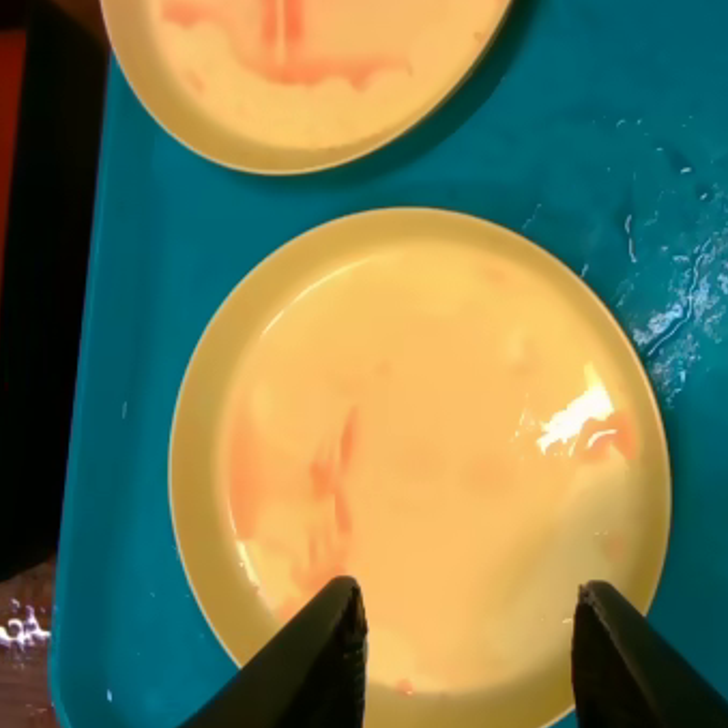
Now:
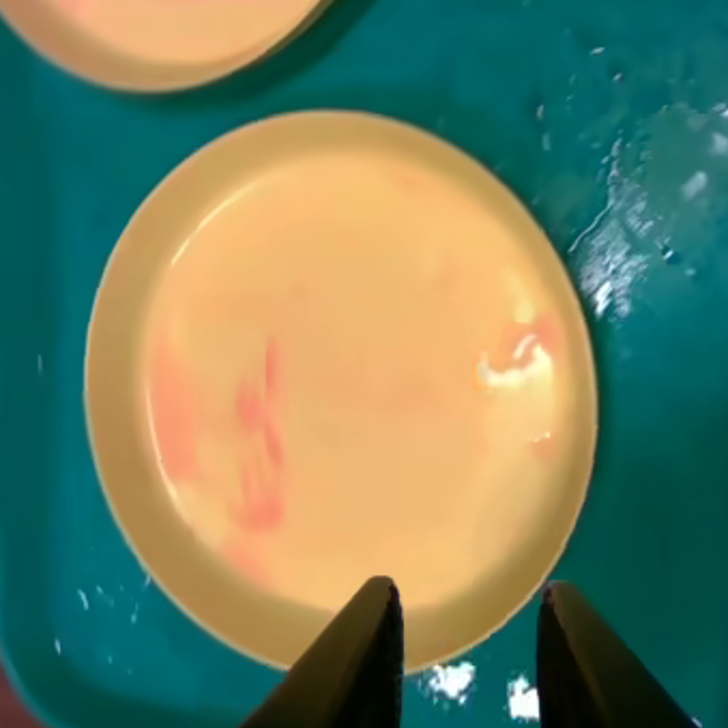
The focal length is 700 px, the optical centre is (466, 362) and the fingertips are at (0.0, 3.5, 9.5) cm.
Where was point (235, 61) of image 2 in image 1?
[344, 152]
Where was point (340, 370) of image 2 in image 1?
[415, 448]
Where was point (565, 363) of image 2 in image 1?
[639, 463]
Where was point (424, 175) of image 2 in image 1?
[510, 269]
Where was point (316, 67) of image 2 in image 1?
[418, 165]
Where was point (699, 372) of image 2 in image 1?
out of view
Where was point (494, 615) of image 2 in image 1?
[551, 711]
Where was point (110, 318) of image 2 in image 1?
[201, 380]
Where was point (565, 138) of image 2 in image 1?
[650, 249]
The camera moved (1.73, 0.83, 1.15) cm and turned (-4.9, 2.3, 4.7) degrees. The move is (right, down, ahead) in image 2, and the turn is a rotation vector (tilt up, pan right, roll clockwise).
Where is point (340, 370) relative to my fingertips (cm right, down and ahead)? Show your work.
Same point in image 1: (415, 448)
Lens distortion: small
Without the rotation = (415, 448) rotated by (4.9, -2.3, -4.7) degrees = (392, 393)
Parallax in x = 392 - 340 = 52 px
Pixels from centre = 392 - 466 = -74 px
Depth = (focal length × move right - pixels from centre × move ahead) / parallax = (700 × 1.73 - (-74) × 1.15) / 52 = (1211 - (-85.1)) / 52 = 1296.1 / 52 = 24.9 cm
Right of the camera = (x - centre x) × depth / focal length = (340 - 466) × 24.9 / 700 = -4.5 cm
Down from the camera = (y - centre y) × depth / focal length = (370 - 362) × 24.9 / 700 = 0.3 cm
Offset = (right, down, depth) - fingertips = (-4.5, 0.3, 24.9) - (0.0, 3.5, 9.5) = (-4.5, -3.2, 15.4) cm
If I closed now, would that point be between the fingertips? no
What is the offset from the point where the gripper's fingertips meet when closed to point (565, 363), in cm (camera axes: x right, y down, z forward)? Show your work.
Same point in image 1: (639, 463)
Lens distortion: small
Without the rotation = (639, 463) rotated by (4.9, -2.3, -4.7) degrees = (613, 389)
Parallax in x = 613 - 565 = 48 px
Pixels from centre = 613 - 466 = 147 px
Depth = (focal length × move right - pixels from centre × move ahead) / parallax = (700 × 1.73 - 147 × 1.15) / 48 = (1211 - 169.05) / 48 = 1041.95 / 48 = 21.7 cm
Right of the camera = (x - centre x) × depth / focal length = (565 - 466) × 21.7 / 700 = 3.1 cm
Down from the camera = (y - centre y) × depth / focal length = (363 - 362) × 21.7 / 700 = 0.0 cm
Offset = (right, down, depth) - fingertips = (3.1, 0.0, 21.7) - (0.0, 3.5, 9.5) = (3.1, -3.5, 12.2) cm
If I closed now, would that point be between the fingertips? no
